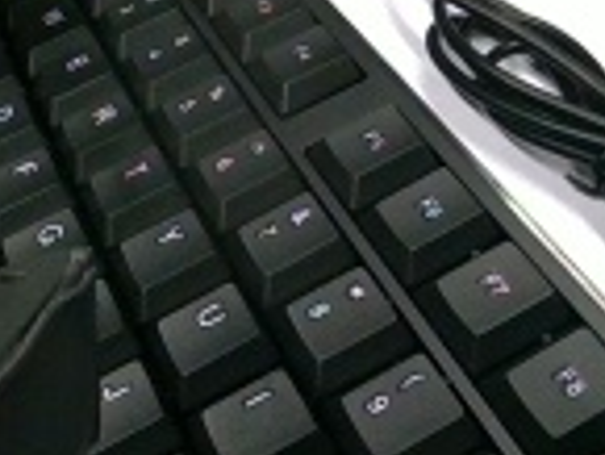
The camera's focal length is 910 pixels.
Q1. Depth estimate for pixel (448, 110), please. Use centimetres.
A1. That's 19.6 centimeters.

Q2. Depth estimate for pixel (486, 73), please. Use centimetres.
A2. That's 18.5 centimeters.

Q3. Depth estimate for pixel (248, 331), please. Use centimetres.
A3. That's 14.3 centimeters.

